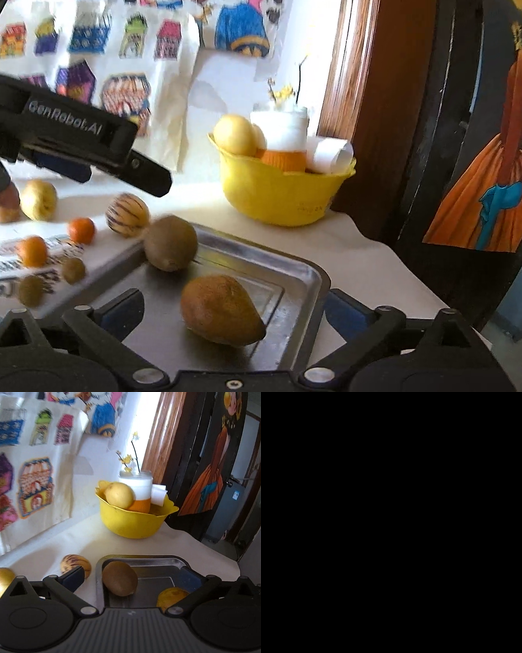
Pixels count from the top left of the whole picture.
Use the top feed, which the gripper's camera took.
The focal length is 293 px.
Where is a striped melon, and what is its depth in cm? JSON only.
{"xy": [127, 213], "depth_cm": 31.2}
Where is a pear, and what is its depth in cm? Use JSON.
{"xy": [219, 309], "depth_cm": 20.2}
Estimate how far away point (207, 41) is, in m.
0.39
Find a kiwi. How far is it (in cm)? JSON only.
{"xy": [170, 243], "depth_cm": 27.4}
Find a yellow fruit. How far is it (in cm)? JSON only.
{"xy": [38, 200], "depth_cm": 29.9}
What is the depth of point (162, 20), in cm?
33.4
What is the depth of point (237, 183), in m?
0.38
